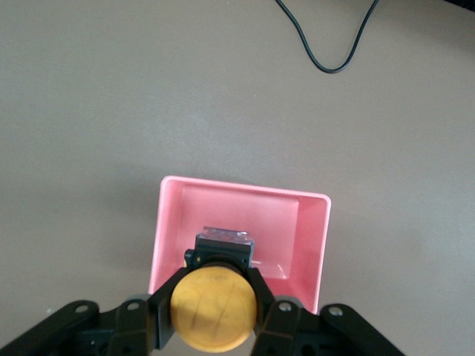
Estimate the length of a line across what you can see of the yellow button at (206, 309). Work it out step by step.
Actual size ≈ 3.7 cm
Endpoints: (171, 309), (256, 309)
Apparent size = 256 - 171 = 85 px
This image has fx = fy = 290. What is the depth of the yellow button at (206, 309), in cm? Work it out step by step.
Depth = focal length × actual size / apparent size = 290 × 3.7 / 85 = 12.6 cm
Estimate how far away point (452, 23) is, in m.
0.320
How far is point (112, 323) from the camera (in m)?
0.106
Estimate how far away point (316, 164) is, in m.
0.313
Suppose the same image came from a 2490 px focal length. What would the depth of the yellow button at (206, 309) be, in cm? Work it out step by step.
Depth = focal length × actual size / apparent size = 2490 × 3.7 / 85 = 108.4 cm
